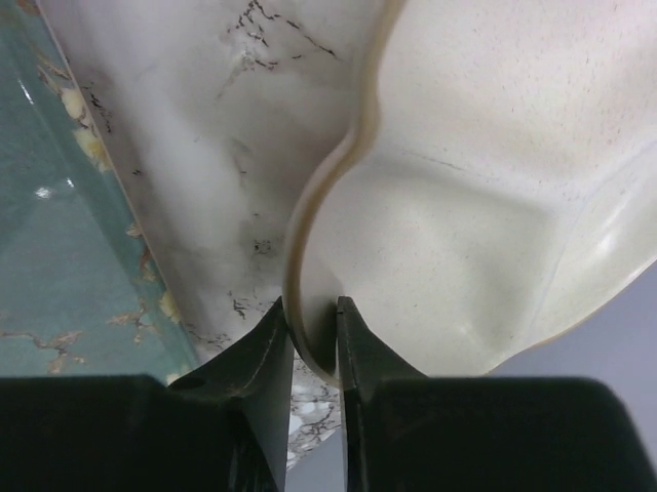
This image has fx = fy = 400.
Q: The point at 549,72 vs the point at 176,169, which is nearer the lens?
A: The point at 176,169
Q: Determine the distance from the point at 295,187 to the point at 176,169. (in cm) A rough figure will do.
A: 4 cm
Q: Please report the distance between the lens and the point at 295,187. (in cm) A rough figure will do.
A: 14 cm
Q: distance from camera to the point at 204,41? (in cm) A rough figure will do.
A: 10 cm
Q: how far is it the point at 467,227 to the point at 298,189
(in cm) A rough figure will do.
A: 8 cm
Q: Kindly provide the distance between the point at 459,227 and the point at 204,41. (in cm) A rough figure will do.
A: 12 cm
Q: What's the z-distance of the point at 467,227 from the camera? (in cm) A rough figure will do.
A: 17 cm
